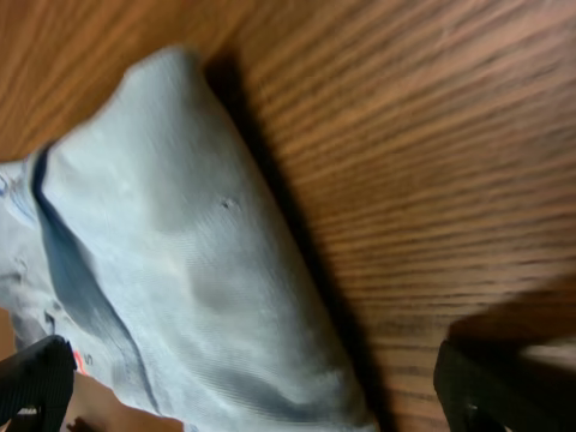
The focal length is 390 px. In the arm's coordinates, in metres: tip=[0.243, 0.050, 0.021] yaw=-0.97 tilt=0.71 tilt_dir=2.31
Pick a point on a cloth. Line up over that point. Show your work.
Cloth: pixel (131, 239)
Where the gripper would land: (297, 317)
Offset right in the picture ≈ -0.062 m
Offset up in the picture ≈ 0.004 m
Picture right, in the arm's axes = (cos(yaw), sin(yaw)) = (cos(-0.97), sin(-0.97)) = (0.565, -0.825)
Picture up, in the arm's axes = (-sin(yaw), cos(yaw)) = (0.825, 0.565)
Move = offset right · picture right + offset up · picture up = -0.062 · (0.565, -0.825) + 0.004 · (0.825, 0.565) = (-0.032, 0.053) m
New position = tip + move = (0.243, 0.050) + (-0.032, 0.053) = (0.211, 0.103) m
Length of the move = √((-0.032)² + 0.053²) = 0.062 m
Lined up already (within 0.02 m)? 0.062 ≥ 0.02, so no
